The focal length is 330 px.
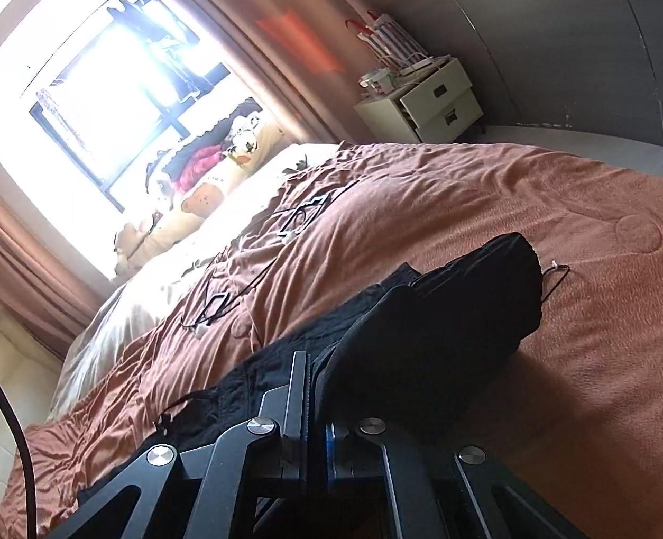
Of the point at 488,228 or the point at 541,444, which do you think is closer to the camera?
the point at 541,444

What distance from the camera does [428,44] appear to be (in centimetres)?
134.7

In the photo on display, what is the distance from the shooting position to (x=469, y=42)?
115.7cm

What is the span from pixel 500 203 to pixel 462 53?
145.8cm

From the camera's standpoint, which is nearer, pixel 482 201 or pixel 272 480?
pixel 272 480

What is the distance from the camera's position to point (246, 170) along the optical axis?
53.42 inches

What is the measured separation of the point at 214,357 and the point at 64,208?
154.9 centimetres

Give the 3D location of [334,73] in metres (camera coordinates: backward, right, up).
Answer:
(-1.333, 0.024, 0.904)

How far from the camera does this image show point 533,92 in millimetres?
1106

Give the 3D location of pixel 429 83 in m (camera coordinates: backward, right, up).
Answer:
(-1.210, 0.422, 0.793)

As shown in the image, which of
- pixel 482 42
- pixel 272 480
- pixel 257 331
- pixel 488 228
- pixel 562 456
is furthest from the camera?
pixel 482 42

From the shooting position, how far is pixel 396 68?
1380mm

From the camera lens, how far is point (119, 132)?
1.516 metres

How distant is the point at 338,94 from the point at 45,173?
4.982 feet

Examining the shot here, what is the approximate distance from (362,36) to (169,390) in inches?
63.52

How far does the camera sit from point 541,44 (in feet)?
2.852

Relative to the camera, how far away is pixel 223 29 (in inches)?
44.42
